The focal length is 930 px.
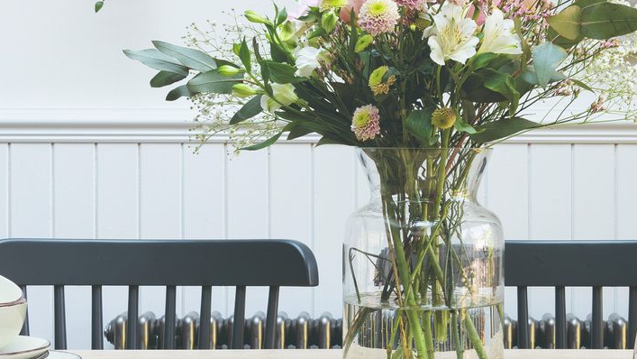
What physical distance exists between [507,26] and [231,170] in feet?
5.43

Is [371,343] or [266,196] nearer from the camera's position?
[371,343]

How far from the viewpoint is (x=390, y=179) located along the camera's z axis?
0.82 meters

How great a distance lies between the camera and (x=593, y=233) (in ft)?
7.43

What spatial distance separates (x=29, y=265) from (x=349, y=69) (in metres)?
0.84

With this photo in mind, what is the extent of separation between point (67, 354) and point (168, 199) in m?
1.36

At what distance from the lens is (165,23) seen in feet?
7.76

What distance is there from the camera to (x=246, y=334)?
2.23 metres

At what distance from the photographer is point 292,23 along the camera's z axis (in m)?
0.84

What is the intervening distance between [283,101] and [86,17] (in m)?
1.68

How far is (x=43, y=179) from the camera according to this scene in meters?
2.40

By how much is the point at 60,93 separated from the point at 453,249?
1.77m

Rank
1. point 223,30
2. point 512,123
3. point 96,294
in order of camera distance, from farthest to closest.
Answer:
point 223,30, point 96,294, point 512,123

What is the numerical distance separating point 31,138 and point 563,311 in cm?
150

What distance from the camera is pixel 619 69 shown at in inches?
33.7

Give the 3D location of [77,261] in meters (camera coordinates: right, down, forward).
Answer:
(-0.36, 0.12, 1.47)

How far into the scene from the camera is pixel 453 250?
2.68ft

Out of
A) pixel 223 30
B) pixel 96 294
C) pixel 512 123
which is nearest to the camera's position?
pixel 512 123

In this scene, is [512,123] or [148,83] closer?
[512,123]

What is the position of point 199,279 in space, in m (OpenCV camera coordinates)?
(-0.18, 0.15, 1.45)

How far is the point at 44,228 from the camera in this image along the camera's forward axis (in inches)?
95.1

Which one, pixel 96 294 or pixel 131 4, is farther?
pixel 131 4

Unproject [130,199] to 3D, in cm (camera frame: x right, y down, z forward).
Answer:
(-47, 5, 239)
